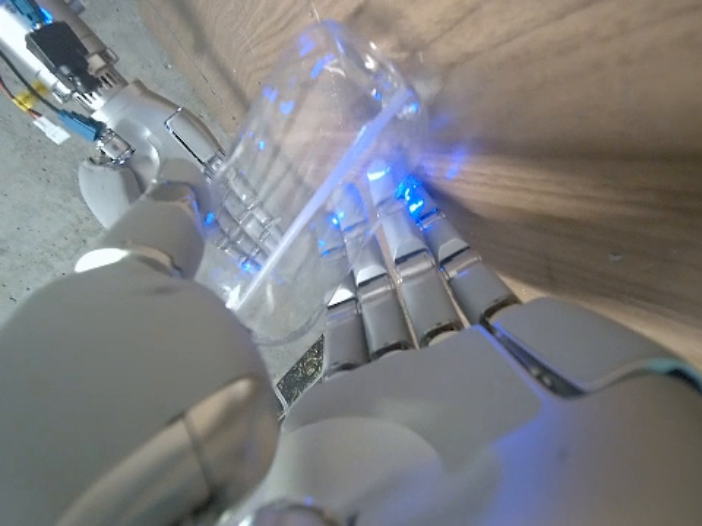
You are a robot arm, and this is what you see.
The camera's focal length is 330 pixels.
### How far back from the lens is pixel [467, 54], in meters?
0.090 m

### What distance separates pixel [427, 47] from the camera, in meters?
0.099 m

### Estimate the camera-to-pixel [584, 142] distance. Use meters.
0.077 m

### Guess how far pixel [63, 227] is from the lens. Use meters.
0.861 m

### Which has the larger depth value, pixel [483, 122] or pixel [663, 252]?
pixel [483, 122]

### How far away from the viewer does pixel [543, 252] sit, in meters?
0.114 m

